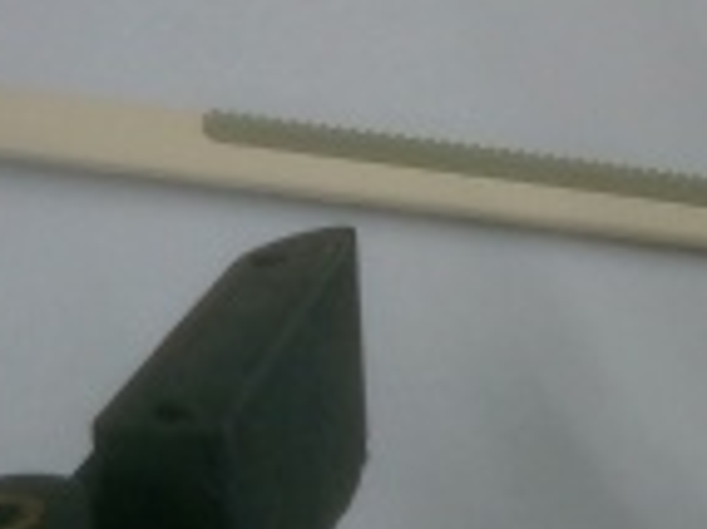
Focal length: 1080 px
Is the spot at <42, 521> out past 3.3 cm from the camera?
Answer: Yes
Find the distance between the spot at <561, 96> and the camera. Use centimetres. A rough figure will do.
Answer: Around 18 cm.
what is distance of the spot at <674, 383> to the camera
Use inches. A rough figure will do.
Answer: Somewhere near 6 in.
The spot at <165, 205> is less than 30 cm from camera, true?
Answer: Yes
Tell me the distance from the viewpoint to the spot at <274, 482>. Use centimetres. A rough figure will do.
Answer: 8 cm.
